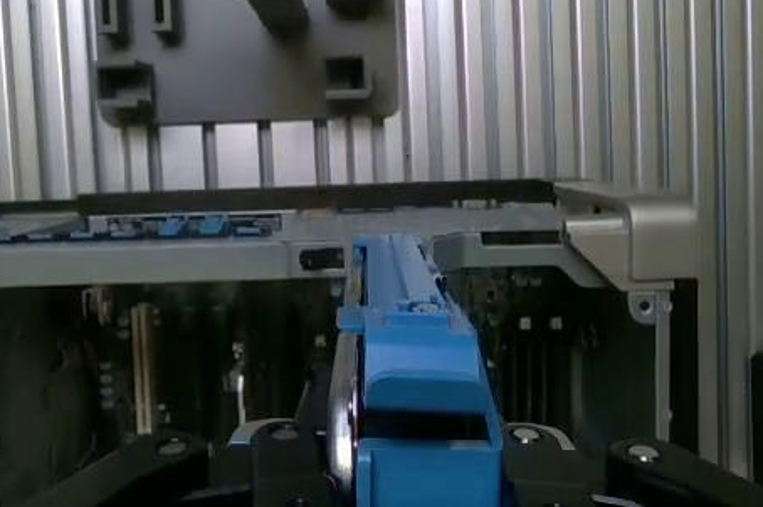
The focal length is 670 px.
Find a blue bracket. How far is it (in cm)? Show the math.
Position in the image: (427, 482)
Opposite edges: (363, 405), (490, 395)
Apparent size = √((490 − 363)² + (405 − 395)²) = 127 px
True size ≈ 2.0 cm
Depth = focal length × true size ÷ apparent size = 670 × 2.0 ÷ 127 = 10.6 cm
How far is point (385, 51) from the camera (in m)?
0.45
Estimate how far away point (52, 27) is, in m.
0.46
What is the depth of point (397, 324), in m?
0.12
